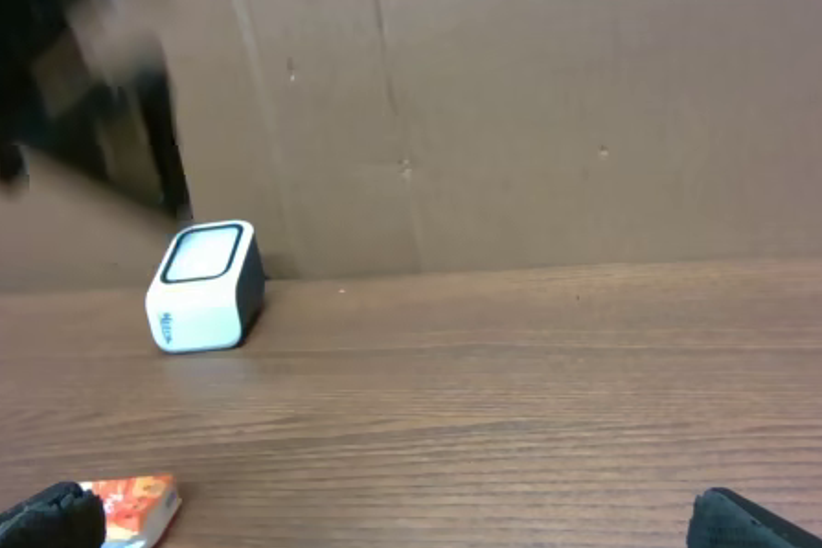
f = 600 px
Needed: the hand-frame displacement taking the fingertips to the packet. left 0.160 m / down 0.182 m / forward 0.181 m
